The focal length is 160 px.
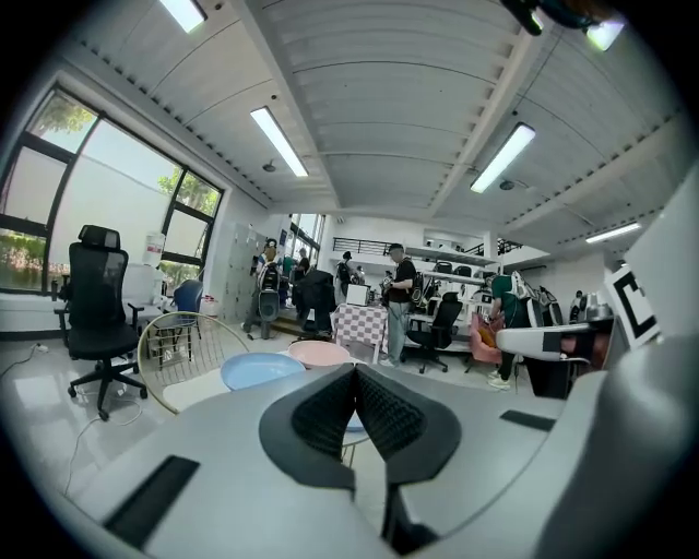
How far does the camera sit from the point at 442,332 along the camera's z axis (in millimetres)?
1886

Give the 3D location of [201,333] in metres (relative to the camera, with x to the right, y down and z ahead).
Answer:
(-2.117, 0.694, 1.797)

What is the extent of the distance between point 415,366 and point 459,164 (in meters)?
2.697

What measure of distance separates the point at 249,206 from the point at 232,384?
3.809 m

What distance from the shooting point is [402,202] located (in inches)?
118.18

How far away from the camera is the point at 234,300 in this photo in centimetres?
257.0

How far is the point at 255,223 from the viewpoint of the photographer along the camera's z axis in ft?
10.733

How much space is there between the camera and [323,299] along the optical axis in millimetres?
2074

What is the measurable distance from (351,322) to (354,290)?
0.409 meters

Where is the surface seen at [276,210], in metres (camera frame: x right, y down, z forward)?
(-1.806, -1.779, 3.570)

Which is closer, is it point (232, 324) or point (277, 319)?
point (232, 324)

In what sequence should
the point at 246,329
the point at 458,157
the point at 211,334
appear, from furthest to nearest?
the point at 246,329, the point at 211,334, the point at 458,157

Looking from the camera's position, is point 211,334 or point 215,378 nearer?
point 215,378

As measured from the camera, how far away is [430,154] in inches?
67.03

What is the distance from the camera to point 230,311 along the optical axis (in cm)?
250.7

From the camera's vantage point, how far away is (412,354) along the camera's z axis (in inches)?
89.60

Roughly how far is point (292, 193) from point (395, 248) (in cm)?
257.7
